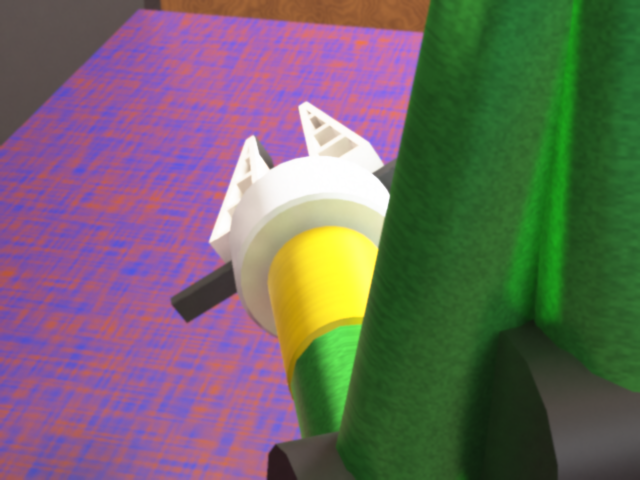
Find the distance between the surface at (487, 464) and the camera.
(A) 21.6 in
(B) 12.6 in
(B) 12.6 in
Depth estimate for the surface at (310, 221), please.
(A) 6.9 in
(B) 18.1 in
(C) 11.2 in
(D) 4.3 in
(B) 18.1 in
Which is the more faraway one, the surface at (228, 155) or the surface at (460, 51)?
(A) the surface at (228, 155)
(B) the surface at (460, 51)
(A) the surface at (228, 155)
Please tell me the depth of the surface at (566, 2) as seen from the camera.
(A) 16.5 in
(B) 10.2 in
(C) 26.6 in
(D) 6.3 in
(B) 10.2 in
